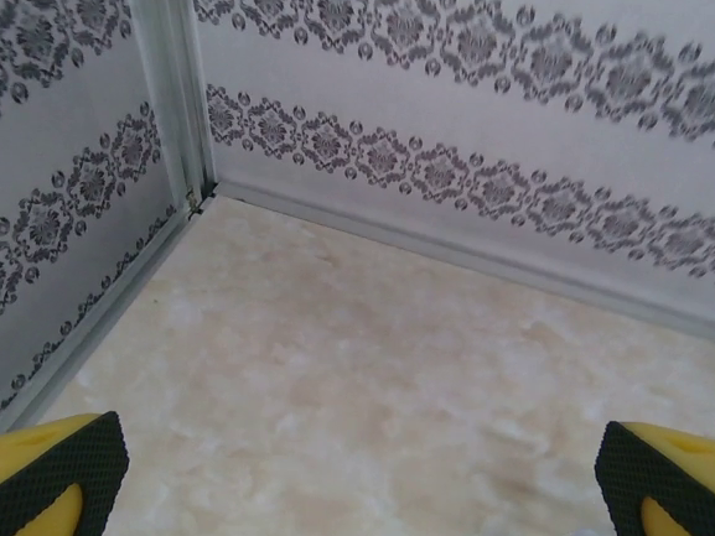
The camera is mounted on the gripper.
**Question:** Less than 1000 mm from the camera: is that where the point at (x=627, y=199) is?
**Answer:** yep

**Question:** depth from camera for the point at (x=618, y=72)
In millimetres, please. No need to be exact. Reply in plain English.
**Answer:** I'd say 368 mm.

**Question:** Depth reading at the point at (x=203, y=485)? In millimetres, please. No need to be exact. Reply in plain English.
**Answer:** It's about 343 mm away.

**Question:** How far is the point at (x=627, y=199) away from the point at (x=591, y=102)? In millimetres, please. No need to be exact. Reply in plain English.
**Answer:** About 104 mm apart.

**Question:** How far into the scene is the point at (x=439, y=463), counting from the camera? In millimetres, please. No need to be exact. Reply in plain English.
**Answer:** I'd say 369 mm.

